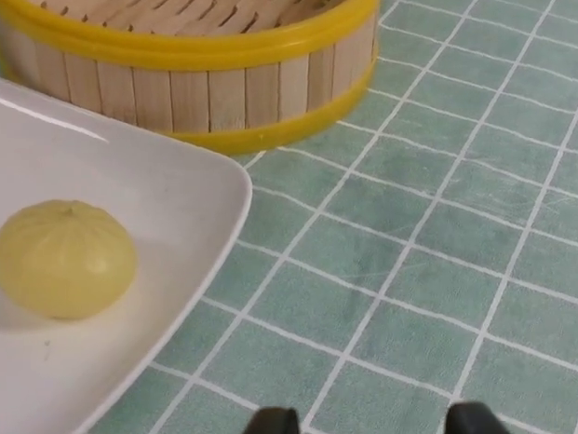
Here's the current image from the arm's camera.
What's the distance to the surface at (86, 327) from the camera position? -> Roughly 34.8 cm
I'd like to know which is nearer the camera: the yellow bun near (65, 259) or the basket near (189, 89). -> The yellow bun
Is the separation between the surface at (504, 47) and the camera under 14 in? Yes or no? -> No
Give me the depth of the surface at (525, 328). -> Roughly 36.4 cm
